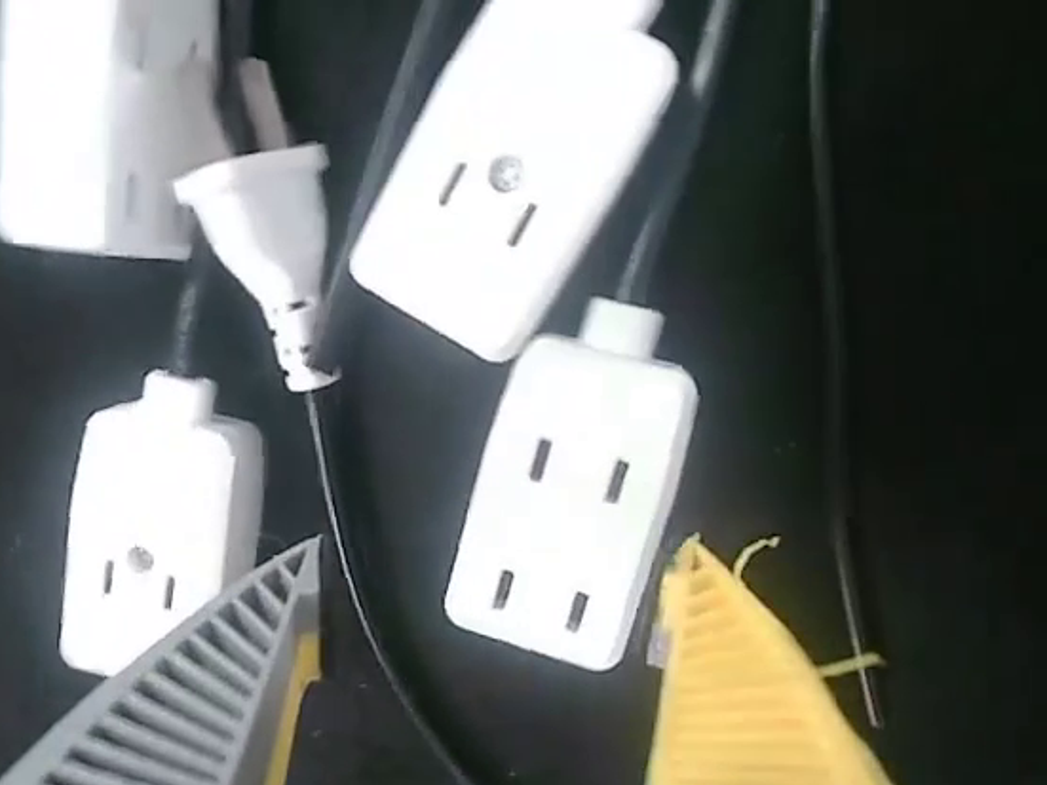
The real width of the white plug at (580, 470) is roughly 2.9 cm.
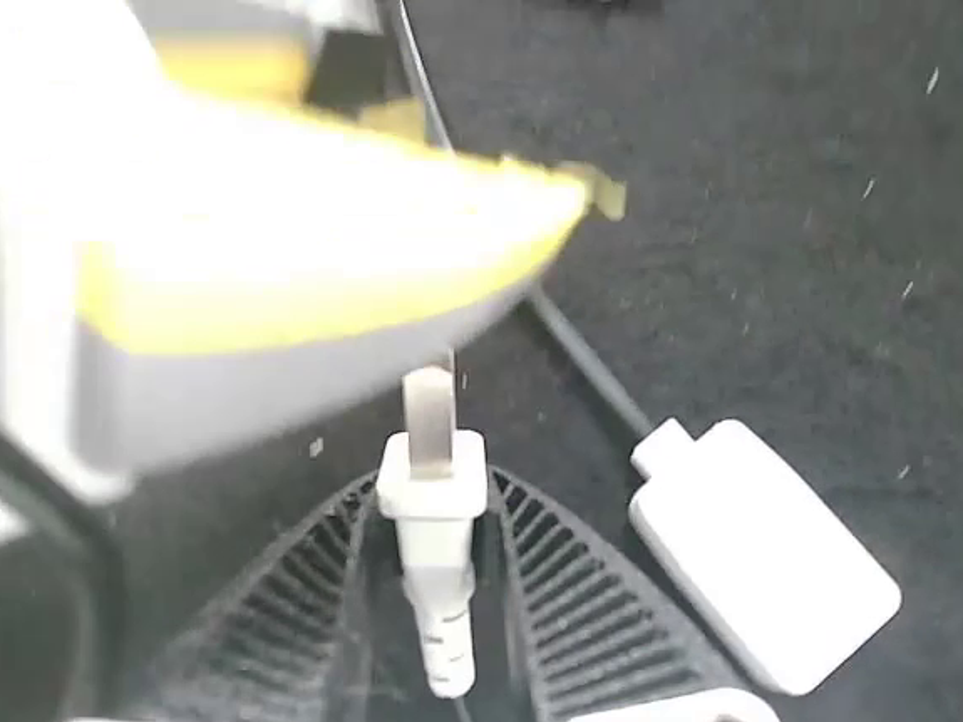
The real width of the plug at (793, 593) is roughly 3.3 cm.
